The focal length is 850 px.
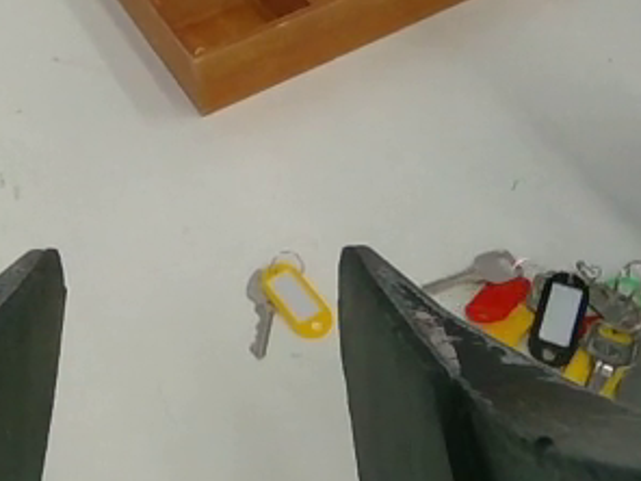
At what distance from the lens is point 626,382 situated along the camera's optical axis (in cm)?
42.4

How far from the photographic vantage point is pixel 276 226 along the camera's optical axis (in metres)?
0.48

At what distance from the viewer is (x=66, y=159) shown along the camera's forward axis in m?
0.51

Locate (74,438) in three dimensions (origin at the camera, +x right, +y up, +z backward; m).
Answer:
(-0.120, -0.096, -0.410)

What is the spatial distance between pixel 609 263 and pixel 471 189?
0.270 ft

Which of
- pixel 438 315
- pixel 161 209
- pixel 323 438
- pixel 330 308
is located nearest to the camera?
pixel 438 315

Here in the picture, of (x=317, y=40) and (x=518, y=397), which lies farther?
(x=317, y=40)

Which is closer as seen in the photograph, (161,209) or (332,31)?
(161,209)

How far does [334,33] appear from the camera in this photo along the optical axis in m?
0.54

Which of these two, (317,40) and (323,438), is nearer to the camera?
(323,438)

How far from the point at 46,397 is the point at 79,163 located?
40.3 centimetres

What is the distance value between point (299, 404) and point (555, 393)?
0.34 metres

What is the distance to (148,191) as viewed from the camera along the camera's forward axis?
0.50 metres

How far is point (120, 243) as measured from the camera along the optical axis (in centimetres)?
47.7

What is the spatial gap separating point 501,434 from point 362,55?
50.7cm

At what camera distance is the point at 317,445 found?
0.41 meters

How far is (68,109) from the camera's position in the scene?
1.766 feet

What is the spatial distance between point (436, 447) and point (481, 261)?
0.39 metres

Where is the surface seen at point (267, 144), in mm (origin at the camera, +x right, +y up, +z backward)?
(-33, 60, -519)

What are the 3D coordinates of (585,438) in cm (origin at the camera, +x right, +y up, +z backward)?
(2.1, -1.6, -7.4)

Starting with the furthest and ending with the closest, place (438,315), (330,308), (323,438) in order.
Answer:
1. (330,308)
2. (323,438)
3. (438,315)

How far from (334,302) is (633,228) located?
0.17 meters

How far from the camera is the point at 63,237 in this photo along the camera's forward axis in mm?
479
